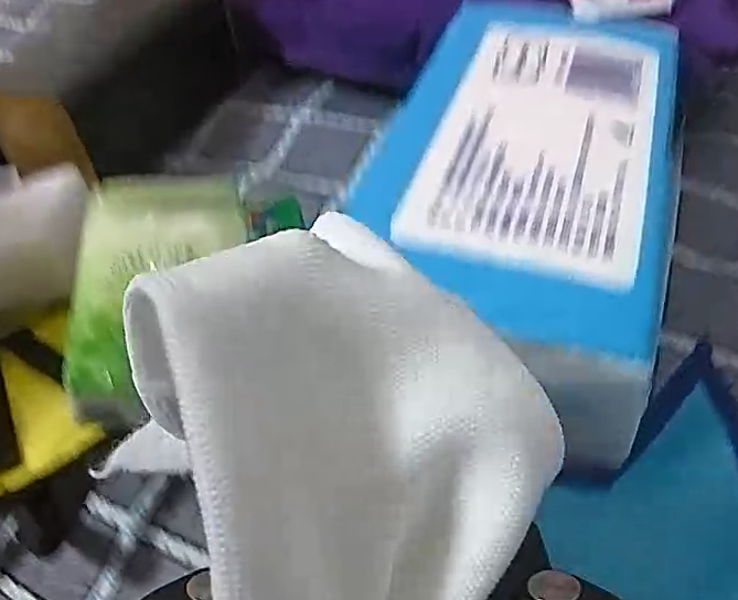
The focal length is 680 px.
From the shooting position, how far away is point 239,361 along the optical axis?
0.084 m

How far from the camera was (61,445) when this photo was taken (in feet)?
0.632

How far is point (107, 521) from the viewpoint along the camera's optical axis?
190 mm

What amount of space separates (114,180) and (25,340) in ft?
0.283

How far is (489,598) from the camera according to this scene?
8.7 cm

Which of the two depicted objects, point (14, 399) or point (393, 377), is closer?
point (393, 377)

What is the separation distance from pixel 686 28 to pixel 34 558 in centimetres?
34.8

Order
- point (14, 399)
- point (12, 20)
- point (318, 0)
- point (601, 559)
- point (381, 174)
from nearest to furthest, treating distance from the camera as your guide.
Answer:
1. point (601, 559)
2. point (381, 174)
3. point (14, 399)
4. point (318, 0)
5. point (12, 20)

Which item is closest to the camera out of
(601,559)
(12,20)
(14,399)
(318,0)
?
(601,559)

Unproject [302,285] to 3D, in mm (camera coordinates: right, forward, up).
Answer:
(-9, 95, 2)

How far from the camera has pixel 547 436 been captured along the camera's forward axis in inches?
3.84

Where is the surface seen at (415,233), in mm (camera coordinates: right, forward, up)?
(12, 173, 17)

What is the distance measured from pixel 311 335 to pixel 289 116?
238 millimetres

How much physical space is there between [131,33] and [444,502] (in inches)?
10.08

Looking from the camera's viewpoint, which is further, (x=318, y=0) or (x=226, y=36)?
(x=318, y=0)

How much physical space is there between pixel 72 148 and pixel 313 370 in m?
0.219

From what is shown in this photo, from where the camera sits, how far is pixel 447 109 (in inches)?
8.09

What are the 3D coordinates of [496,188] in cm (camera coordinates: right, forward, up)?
(3.4, 17.9, 3.0)

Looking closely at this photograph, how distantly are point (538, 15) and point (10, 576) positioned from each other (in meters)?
0.270

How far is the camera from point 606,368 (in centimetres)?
14.8

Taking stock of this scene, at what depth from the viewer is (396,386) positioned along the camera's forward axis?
9.7 centimetres

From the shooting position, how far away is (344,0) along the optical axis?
1.229 ft

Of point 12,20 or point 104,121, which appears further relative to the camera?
point 12,20
